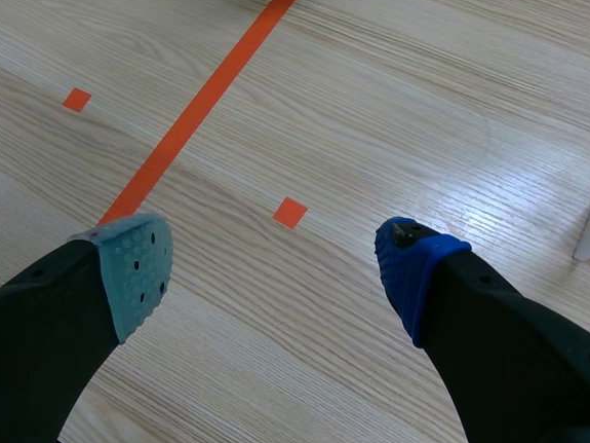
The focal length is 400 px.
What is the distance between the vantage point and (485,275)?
3.63 inches

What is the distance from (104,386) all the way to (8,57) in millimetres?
318

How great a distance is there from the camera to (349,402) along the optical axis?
0.860ft

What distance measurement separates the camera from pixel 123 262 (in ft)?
0.37

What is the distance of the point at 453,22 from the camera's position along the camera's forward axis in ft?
1.18

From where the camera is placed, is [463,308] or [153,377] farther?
[153,377]

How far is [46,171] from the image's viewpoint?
337mm

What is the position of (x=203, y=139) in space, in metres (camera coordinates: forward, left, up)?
(0.337, 0.076, 0.068)

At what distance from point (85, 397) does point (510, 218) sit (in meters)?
0.33

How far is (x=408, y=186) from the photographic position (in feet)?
1.01

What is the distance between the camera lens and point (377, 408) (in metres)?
0.26

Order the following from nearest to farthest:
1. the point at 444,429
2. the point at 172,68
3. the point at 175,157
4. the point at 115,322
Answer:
the point at 115,322, the point at 444,429, the point at 175,157, the point at 172,68

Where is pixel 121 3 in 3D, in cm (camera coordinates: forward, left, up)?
(39.5, 17.0, 21.3)

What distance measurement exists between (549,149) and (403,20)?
17.3cm

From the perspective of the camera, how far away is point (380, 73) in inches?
13.62

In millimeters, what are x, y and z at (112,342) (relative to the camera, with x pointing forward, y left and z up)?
(112, 50, -33)

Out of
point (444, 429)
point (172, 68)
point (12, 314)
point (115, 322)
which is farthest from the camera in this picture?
point (172, 68)

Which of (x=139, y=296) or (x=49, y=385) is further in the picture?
(x=139, y=296)

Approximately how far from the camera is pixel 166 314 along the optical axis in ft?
0.96

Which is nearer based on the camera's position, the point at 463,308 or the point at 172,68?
the point at 463,308

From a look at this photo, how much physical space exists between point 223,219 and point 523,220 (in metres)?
0.23

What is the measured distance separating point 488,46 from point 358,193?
185mm
